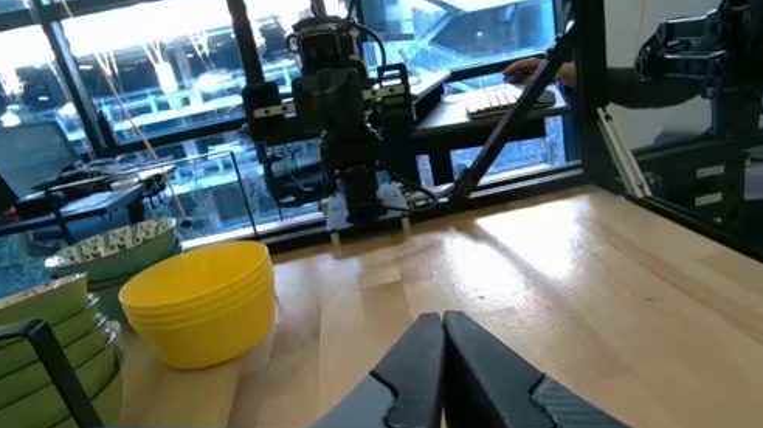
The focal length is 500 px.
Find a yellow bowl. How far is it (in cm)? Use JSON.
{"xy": [207, 272], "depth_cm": 44.5}
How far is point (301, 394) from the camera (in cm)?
42.2
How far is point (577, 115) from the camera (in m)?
0.78
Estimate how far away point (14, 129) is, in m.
2.85
